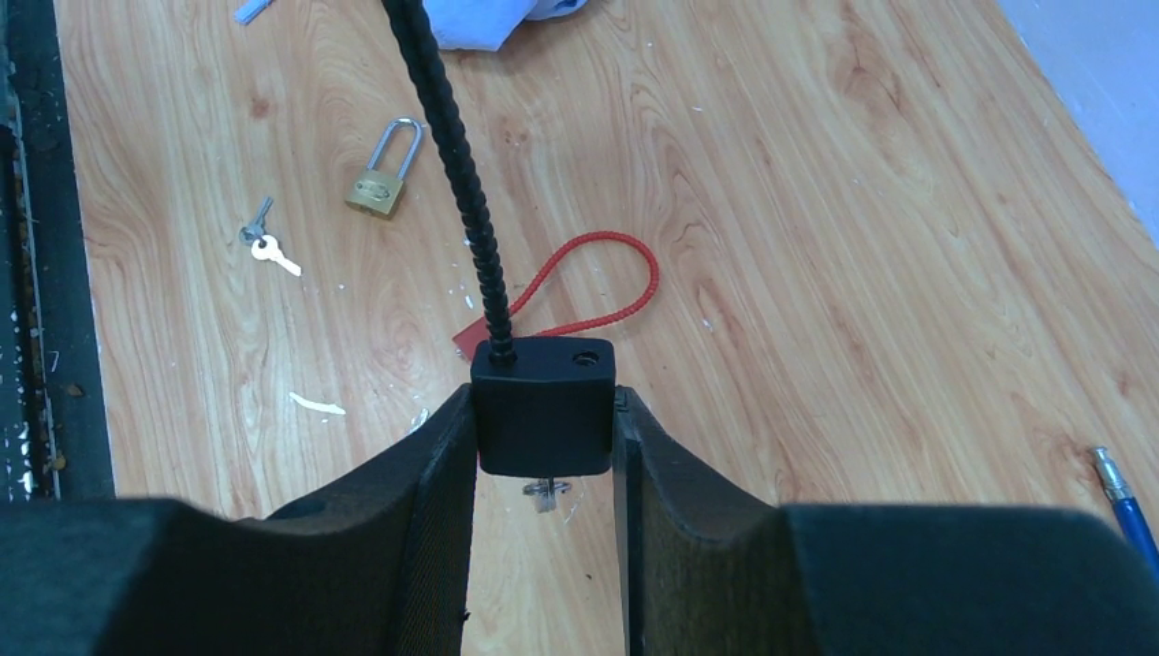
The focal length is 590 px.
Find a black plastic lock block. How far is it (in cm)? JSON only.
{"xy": [544, 399], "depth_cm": 13.3}
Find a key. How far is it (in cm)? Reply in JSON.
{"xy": [263, 249], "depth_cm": 36.2}
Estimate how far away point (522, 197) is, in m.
0.39
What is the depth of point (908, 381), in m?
0.38
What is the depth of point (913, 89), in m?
0.45
